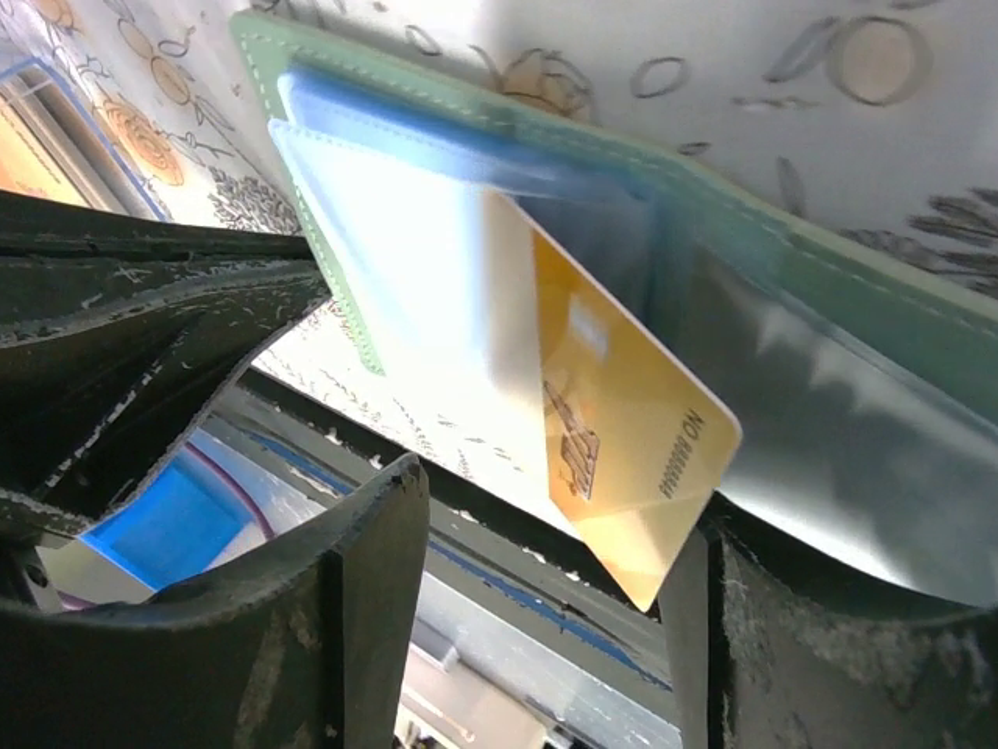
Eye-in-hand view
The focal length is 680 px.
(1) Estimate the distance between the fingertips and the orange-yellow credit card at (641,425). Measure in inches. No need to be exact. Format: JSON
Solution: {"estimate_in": 2}
